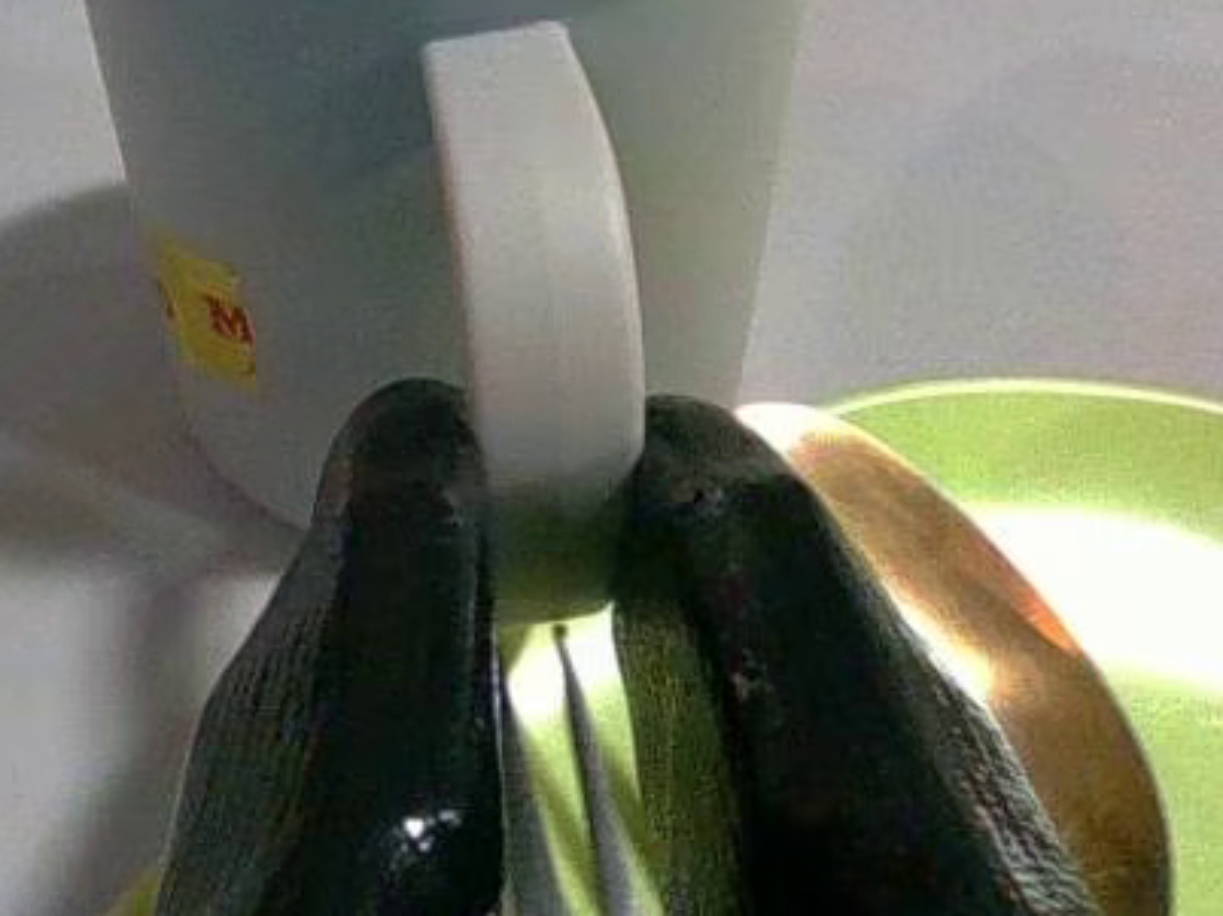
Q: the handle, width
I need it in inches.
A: approx. 0.5 inches
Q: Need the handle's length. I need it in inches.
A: approx. 1.8 inches
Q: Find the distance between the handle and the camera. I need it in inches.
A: approx. 3.3 inches
